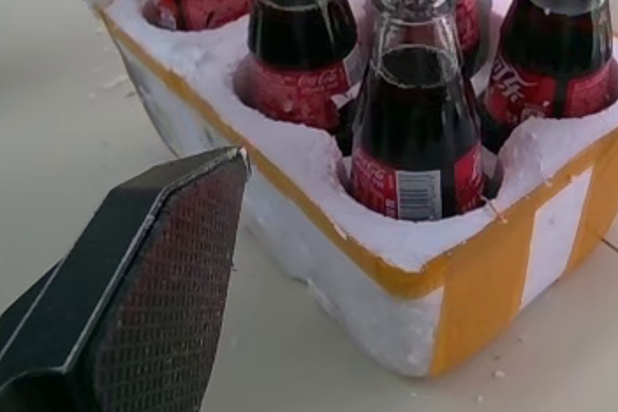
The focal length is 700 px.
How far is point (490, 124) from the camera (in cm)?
31.5
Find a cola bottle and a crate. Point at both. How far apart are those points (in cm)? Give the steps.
Cola bottle: pixel (416, 155), depth ≈ 24.8 cm
Crate: pixel (423, 294), depth ≈ 24.5 cm
Difference in the image plane ≈ 4.9 cm
Depth difference = 24.8 - 24.5 = 0.3 cm
Straight-line distance = sqrt(difference in the image plane^2 + depth difference^2) = sqrt(4.9^2 + 0.3^2) = 4.9 cm
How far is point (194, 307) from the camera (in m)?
0.080
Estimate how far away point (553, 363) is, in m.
0.324
